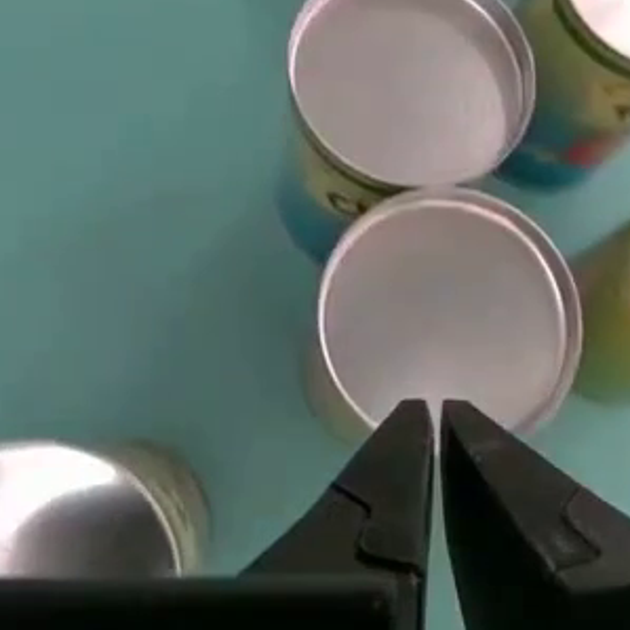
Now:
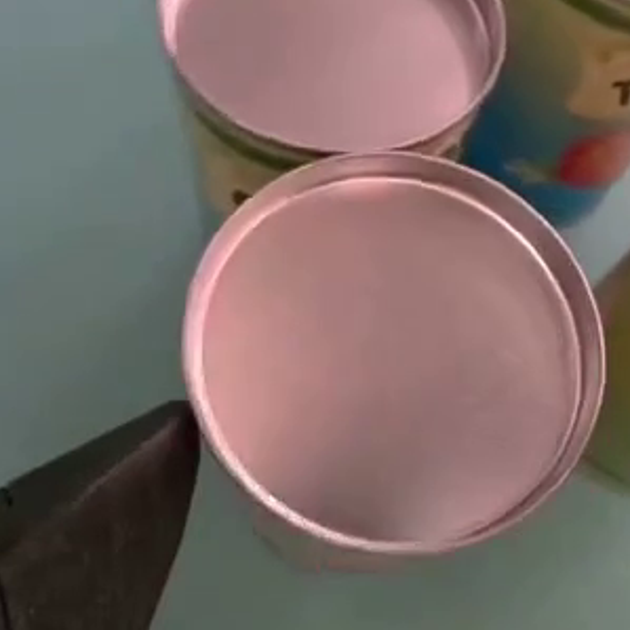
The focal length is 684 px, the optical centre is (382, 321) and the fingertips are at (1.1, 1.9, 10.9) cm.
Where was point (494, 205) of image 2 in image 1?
[519, 230]
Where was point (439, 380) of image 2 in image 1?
[476, 352]
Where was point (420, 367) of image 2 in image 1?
[464, 343]
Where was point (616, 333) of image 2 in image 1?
[593, 300]
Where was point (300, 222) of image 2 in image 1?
[389, 233]
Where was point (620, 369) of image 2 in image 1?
[596, 326]
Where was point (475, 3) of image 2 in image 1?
[516, 62]
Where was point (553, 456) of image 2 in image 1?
[548, 404]
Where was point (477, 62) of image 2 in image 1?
[513, 110]
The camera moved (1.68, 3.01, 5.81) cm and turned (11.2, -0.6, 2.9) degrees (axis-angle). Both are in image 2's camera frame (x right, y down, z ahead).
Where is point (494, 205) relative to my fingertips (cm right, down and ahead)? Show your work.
Same point in image 1: (519, 230)
Lens distortion: small
Corrected for the turn = (519, 230) rotated by (-11.2, 0.6, -2.9) degrees = (524, 357)
Disparity in y = 357 - 205 = 152 px
Pixels from centre = 357 - 321 = 36 px
Depth = (focal length · move down - pixels from centre · move ahead) / disparity = (684 · 3.01 - 36 · 5.81) / 152 = (2058.84 - 209.16) / 152 = 1849.68 / 152 = 12.2 cm
Right of the camera = (x - centre x) · depth / focal length = (494 - 382) · 12.2 / 684 = 2.0 cm
Down from the camera = (y - centre y) · depth / focal length = (205 - 321) · 12.2 / 684 = -2.1 cm
Offset = (right, down, depth) - fingertips = (2.0, -2.1, 12.2) - (1.1, 1.9, 10.9) = (0.9, -4.0, 1.3) cm
Between the fingers? no
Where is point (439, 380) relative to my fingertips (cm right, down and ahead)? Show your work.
Same point in image 1: (476, 352)
Lens distortion: small
Corrected for the turn = (476, 352) rotated by (-11.2, 0.6, -2.9) degrees = (491, 484)
Disparity in y = 484 - 380 = 104 px
Pixels from centre = 484 - 321 = 163 px
Depth = (focal length · move down - pixels from centre · move ahead) / disparity = (684 · 3.01 - 163 · 5.81) / 104 = (2058.84 - 947.03) / 104 = 1111.81 / 104 = 10.7 cm
Right of the camera = (x - centre x) · depth / focal length = (439 - 382) · 10.7 / 684 = 0.9 cm
Down from the camera = (y - centre y) · depth / focal length = (380 - 321) · 10.7 / 684 = 0.9 cm
Offset = (right, down, depth) - fingertips = (0.9, 0.9, 10.7) - (1.1, 1.9, 10.9) = (-0.2, -1.0, -0.2) cm
Between the fingers? yes
